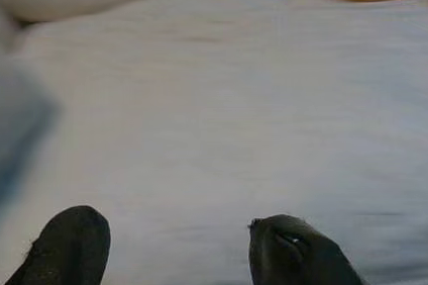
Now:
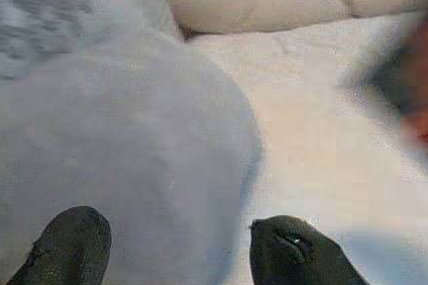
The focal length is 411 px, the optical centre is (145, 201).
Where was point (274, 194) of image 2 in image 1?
[55, 137]
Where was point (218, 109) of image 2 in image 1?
out of view
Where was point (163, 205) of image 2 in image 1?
out of view
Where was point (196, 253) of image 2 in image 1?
out of view
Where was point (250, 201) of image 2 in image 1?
[37, 145]
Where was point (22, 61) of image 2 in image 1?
out of view
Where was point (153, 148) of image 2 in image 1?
out of view
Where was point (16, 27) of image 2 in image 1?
out of view
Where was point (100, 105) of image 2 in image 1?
out of view
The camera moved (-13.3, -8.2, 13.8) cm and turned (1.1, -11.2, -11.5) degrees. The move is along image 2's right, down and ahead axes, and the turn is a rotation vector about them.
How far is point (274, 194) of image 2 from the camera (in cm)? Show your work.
Match in image 1: (55, 137)
Lens distortion: small
Without the rotation = (55, 137) rotated by (-1.1, 11.2, 11.5) degrees = (150, 138)
Shift in x = 150 - 274 = -124 px
Pixels from centre = 150 - 145 = 5 px
Depth = (focal length * move right - pixels from centre * move ahead) / shift = (411 * (-13.3) - 5 * 13.8) / (-124) = (-5466.3 - 69) / (-124) = -5535.3 / (-124) = 44.6 cm
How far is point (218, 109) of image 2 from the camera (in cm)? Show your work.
Match in image 1: out of view, so can't triangulate
Estimated depth ≈ 38.3 cm
